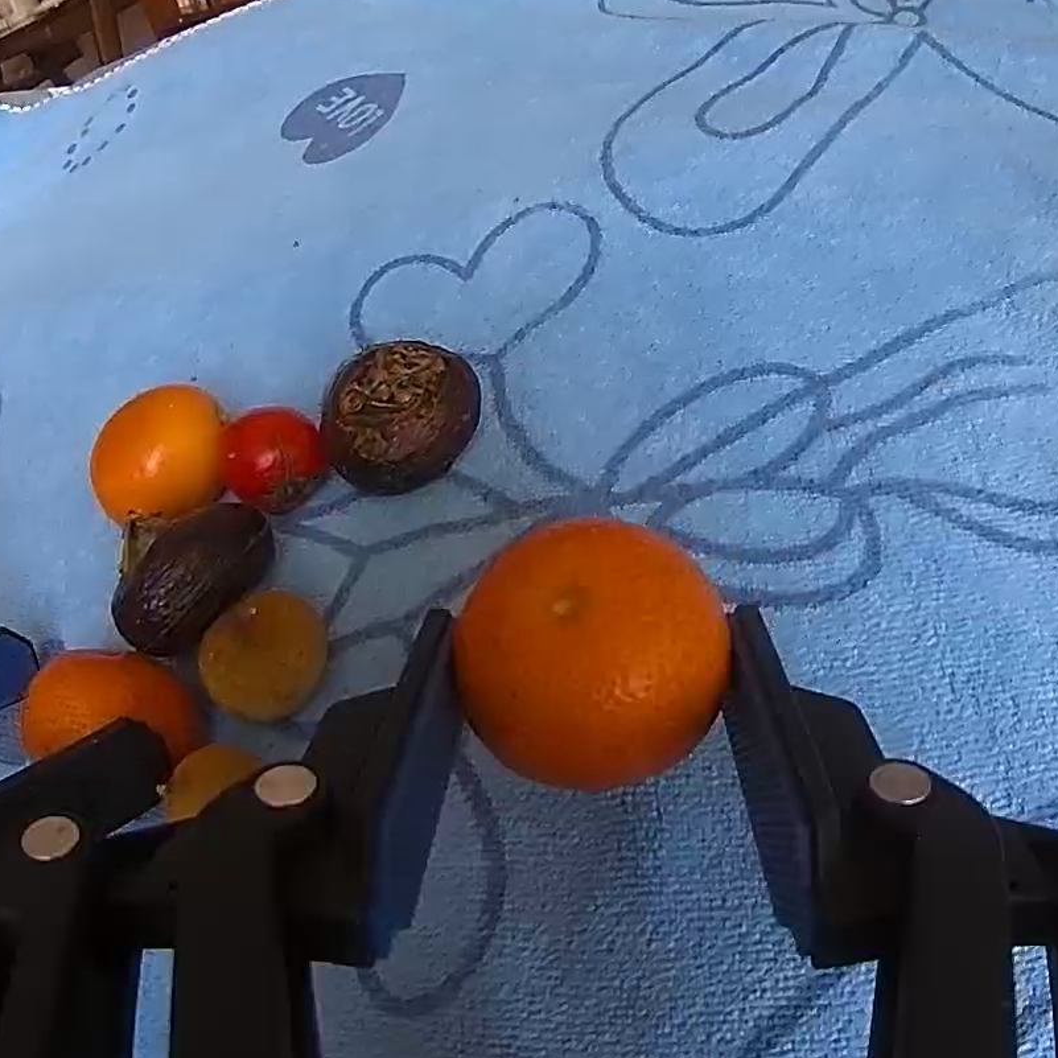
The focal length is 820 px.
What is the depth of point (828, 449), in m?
0.173
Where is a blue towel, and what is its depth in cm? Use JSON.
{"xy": [1007, 341], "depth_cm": 18.1}
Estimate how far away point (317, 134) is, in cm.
33.4
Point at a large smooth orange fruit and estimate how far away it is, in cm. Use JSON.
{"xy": [588, 638], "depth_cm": 10.1}
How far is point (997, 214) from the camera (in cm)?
21.1
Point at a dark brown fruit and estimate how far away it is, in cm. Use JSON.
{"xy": [404, 406], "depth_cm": 18.3}
